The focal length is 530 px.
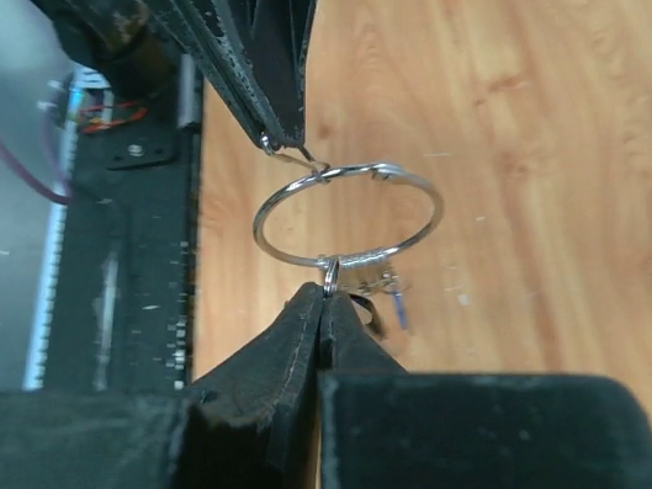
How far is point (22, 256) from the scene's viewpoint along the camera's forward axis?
1.578 ft

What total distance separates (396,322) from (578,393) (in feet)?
1.224

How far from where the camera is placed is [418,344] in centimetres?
39.2

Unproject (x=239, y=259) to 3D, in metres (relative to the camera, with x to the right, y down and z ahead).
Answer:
(-0.072, 0.012, 0.446)

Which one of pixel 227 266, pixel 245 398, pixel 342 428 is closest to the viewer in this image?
pixel 342 428

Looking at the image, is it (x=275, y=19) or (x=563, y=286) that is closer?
(x=275, y=19)

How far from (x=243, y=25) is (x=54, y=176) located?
1.394 feet

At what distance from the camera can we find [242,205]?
467 mm

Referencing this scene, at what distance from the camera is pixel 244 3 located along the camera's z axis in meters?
0.158

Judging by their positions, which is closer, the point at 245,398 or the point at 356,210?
the point at 245,398

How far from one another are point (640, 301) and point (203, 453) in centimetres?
41.2

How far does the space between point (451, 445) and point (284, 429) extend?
37 millimetres

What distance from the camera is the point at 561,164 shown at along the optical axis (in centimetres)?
43.2

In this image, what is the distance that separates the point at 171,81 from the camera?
528 millimetres

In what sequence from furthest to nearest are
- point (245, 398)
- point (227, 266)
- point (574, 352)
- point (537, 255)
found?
point (227, 266) > point (537, 255) > point (574, 352) > point (245, 398)

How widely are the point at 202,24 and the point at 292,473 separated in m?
0.128

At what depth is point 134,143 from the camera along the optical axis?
19.92 inches

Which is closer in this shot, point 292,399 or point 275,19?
point 292,399

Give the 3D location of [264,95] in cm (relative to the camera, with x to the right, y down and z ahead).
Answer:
(-1.9, -4.6, 16.3)

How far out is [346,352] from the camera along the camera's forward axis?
95 mm

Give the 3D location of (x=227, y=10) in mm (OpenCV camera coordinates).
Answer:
(-28, -66, 148)

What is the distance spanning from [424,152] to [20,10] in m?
0.512

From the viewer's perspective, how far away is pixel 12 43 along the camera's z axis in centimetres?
60.0
